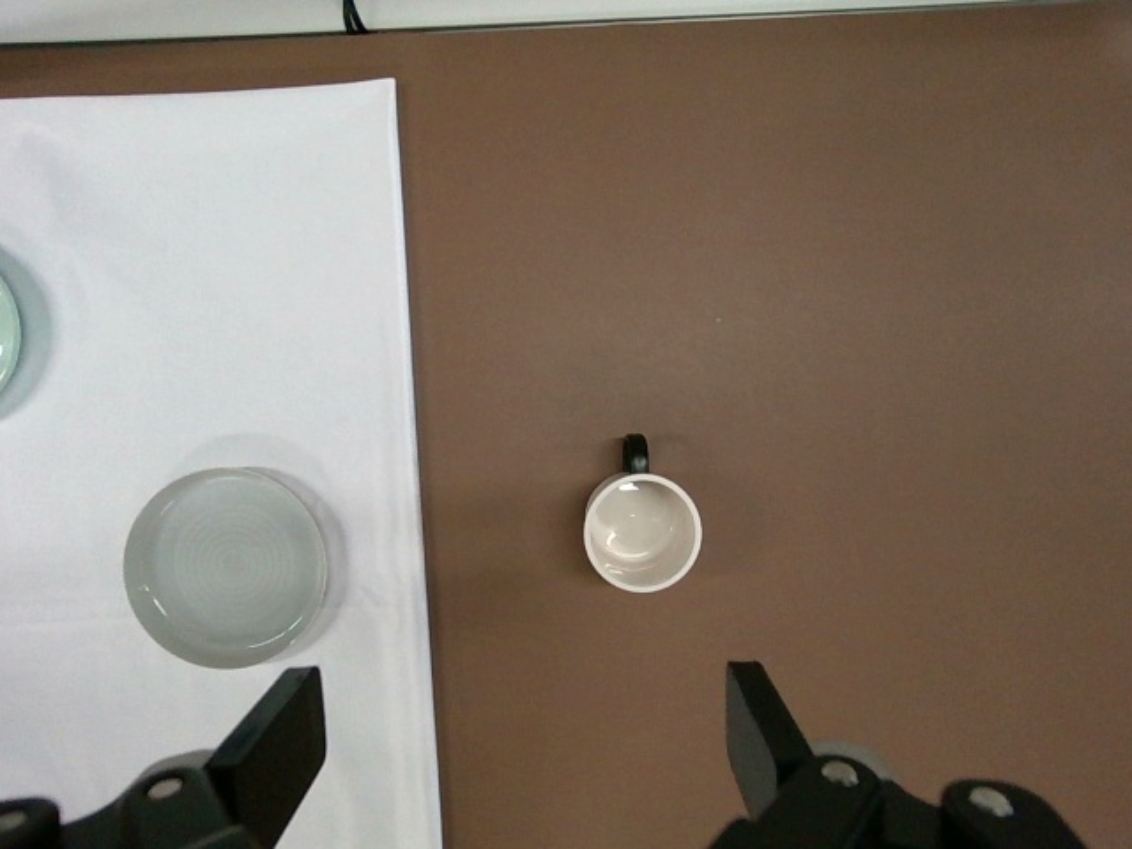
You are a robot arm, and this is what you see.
### Width of the gray plate at x=229, y=565 please.
I'd estimate 0.184 m.

### Camera distance of the white mug at x=642, y=533?
0.628 m, roughly.

### What is the distance between the camera and the gray plate at x=229, y=565?
About 0.626 m from the camera.

